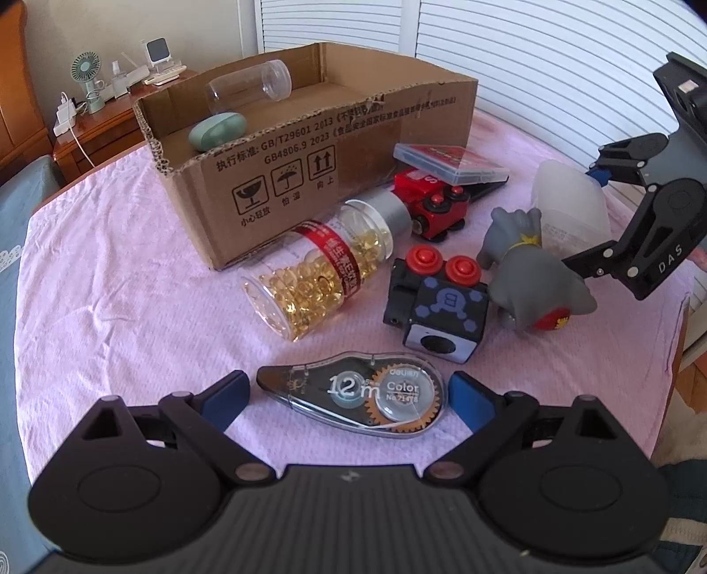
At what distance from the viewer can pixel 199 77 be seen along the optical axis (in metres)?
0.283

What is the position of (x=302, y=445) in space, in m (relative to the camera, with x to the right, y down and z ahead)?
(-0.021, 0.067, 0.137)

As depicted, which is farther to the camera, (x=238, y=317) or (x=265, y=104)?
(x=265, y=104)

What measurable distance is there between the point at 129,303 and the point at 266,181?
12.0 cm

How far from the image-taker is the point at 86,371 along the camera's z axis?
15.0 centimetres

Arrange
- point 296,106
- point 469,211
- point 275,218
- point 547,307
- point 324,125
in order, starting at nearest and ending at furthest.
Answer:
point 547,307 → point 324,125 → point 275,218 → point 469,211 → point 296,106

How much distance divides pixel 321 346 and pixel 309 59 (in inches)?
15.24

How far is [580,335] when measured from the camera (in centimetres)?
16.8

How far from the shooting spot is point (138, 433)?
6.6 centimetres

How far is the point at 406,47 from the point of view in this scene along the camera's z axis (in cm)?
55.4

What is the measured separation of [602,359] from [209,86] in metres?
0.420

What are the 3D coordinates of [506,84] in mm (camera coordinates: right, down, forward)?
(286, -387, 456)

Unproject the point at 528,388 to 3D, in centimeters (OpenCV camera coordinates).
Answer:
(9.5, 4.8, 15.1)

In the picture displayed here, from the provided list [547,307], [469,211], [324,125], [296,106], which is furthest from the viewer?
[296,106]

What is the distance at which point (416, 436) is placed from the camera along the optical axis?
137 mm

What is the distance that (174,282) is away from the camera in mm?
191

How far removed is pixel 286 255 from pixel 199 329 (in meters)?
0.073

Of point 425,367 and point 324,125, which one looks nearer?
point 425,367

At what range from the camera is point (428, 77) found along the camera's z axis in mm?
257

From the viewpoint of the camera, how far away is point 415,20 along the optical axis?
490 mm

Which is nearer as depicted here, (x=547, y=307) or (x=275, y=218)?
(x=547, y=307)

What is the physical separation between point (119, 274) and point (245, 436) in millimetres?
152

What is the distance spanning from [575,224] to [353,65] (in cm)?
30.9
